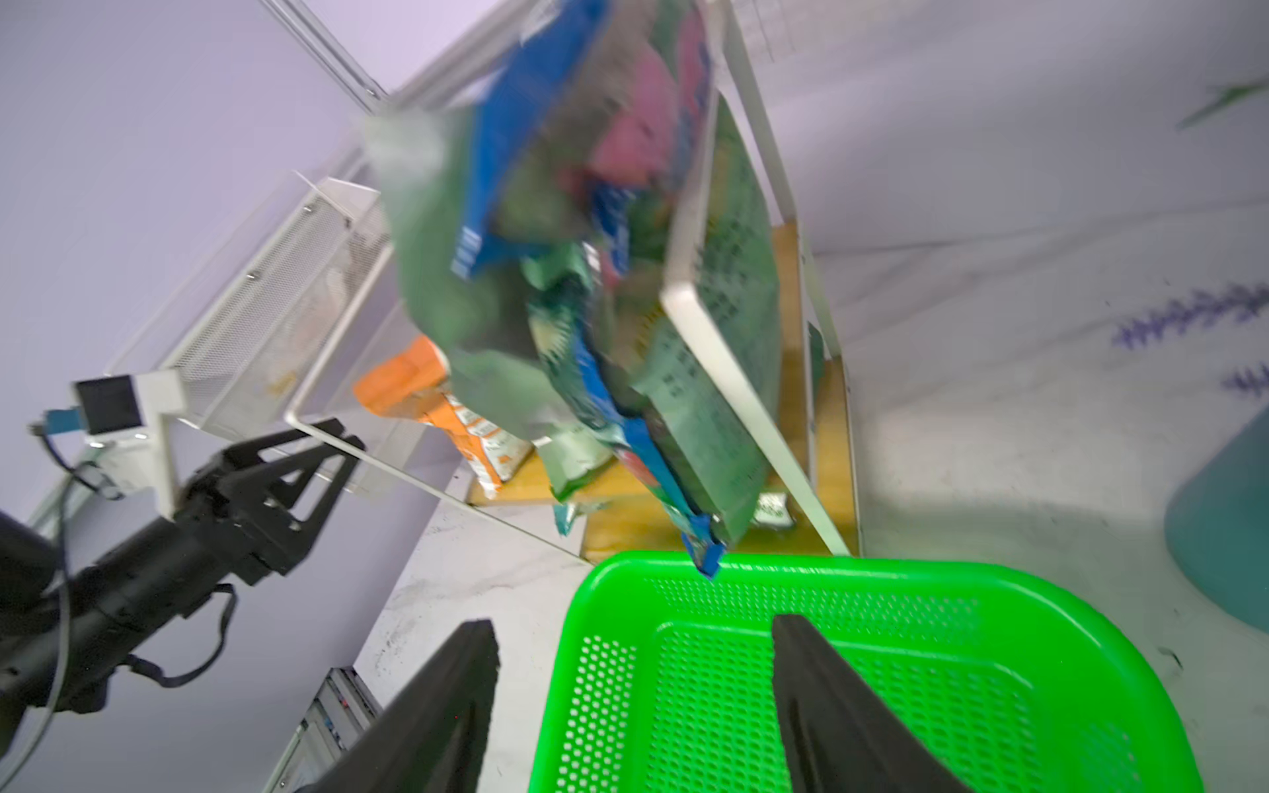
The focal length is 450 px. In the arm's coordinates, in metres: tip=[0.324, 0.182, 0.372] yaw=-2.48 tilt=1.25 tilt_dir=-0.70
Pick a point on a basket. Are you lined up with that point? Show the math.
Basket: at (1029, 619)
Where the gripper would land, going straight down: (890, 765)
Gap right in the image: about 0.107 m
Gap up in the image: about 0.056 m
Image right, in the arm's axes = (cos(yaw), sin(yaw)) = (cos(-2.48), sin(-2.48)) = (-0.789, -0.614)
Image up, in the arm's axes = (-sin(yaw), cos(yaw)) = (0.614, -0.789)
Move = gap right * image right + gap up * image up = 0.107 * (-0.789, -0.614) + 0.056 * (0.614, -0.789) = (-0.050, -0.110) m
Goal = tip + move = (0.324, 0.182) + (-0.050, -0.110) = (0.274, 0.072) m
Distance to move = sqrt((-0.050)^2 + (-0.110)^2) = 0.121 m
Lined up (within 0.02 m)? 0.121 >= 0.02, so no
